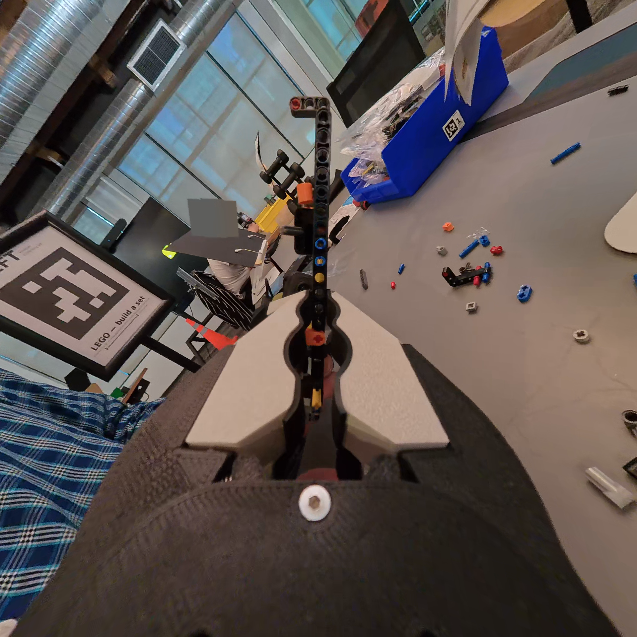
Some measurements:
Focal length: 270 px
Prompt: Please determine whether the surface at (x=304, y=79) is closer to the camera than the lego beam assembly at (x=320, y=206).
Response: No.

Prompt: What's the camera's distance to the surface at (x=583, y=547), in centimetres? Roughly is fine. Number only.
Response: 12

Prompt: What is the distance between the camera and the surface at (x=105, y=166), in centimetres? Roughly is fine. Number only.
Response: 367

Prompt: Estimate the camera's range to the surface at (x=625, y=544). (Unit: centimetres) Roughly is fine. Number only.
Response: 12

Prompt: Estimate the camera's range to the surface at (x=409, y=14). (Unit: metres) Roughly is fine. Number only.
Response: 3.98

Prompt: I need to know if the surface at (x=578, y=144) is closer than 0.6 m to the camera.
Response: Yes.

